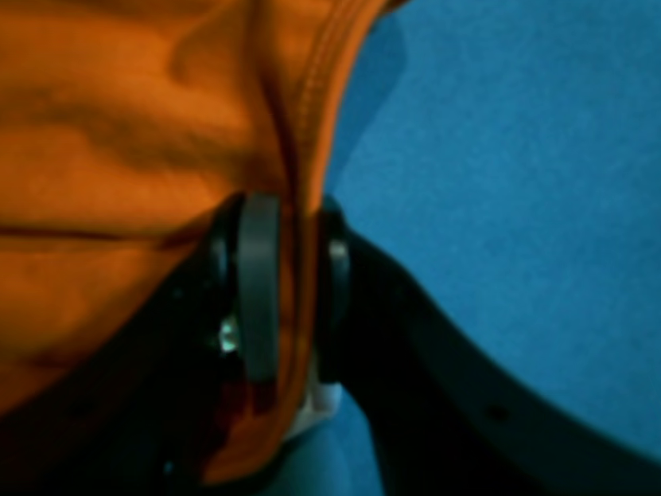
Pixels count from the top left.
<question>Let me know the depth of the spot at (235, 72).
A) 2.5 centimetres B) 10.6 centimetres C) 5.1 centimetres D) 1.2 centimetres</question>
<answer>B</answer>
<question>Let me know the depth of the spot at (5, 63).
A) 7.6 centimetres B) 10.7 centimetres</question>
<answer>B</answer>
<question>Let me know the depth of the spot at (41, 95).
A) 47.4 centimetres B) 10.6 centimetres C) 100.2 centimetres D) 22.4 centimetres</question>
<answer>B</answer>
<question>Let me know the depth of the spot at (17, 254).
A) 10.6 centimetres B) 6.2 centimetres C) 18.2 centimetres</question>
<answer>A</answer>
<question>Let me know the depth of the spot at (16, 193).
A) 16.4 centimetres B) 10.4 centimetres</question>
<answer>B</answer>
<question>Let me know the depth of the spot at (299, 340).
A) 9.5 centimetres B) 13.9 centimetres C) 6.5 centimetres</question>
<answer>A</answer>
